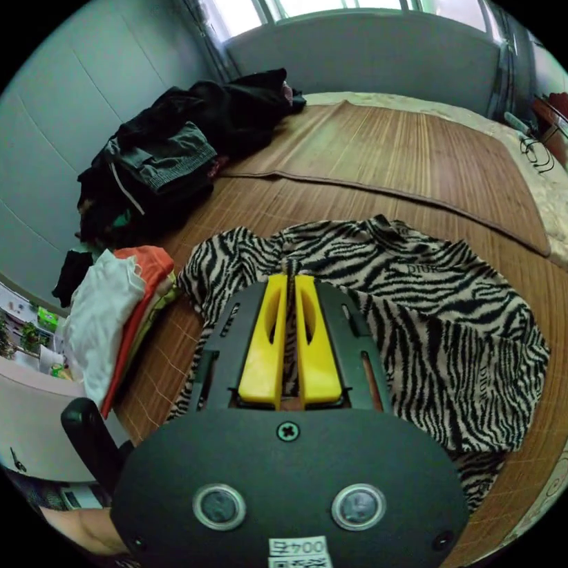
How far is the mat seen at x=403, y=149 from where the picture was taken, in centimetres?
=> Roughly 41 centimetres.
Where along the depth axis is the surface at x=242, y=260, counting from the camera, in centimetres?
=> Roughly 34 centimetres.
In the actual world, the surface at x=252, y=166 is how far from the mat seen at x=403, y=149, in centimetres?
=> Roughly 45 centimetres.
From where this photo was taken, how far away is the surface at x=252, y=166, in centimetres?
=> Roughly 54 centimetres.
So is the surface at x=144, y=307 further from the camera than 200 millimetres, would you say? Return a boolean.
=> True
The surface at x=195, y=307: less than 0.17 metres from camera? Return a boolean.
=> False
